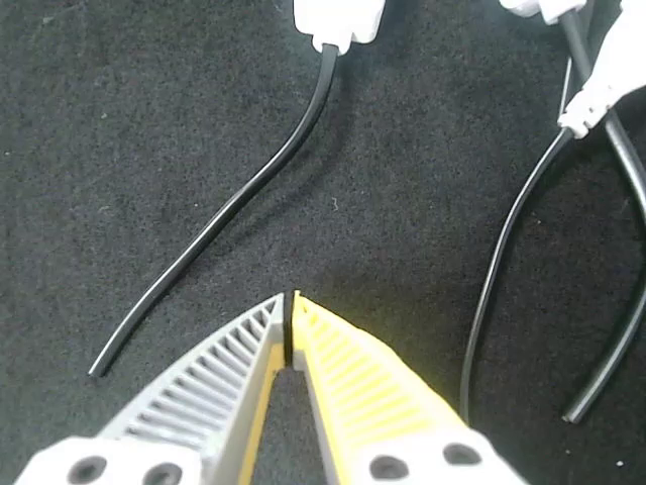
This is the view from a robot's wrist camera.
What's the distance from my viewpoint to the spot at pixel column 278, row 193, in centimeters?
That's 15 centimeters.
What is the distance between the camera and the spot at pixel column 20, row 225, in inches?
Depth: 6 inches.
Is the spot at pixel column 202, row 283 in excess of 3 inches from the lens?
yep
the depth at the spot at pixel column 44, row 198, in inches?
The camera is 6 inches from the spot at pixel column 44, row 198.
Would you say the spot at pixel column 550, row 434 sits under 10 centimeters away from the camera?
nope
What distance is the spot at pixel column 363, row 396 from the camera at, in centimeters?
Approximately 9 centimeters.
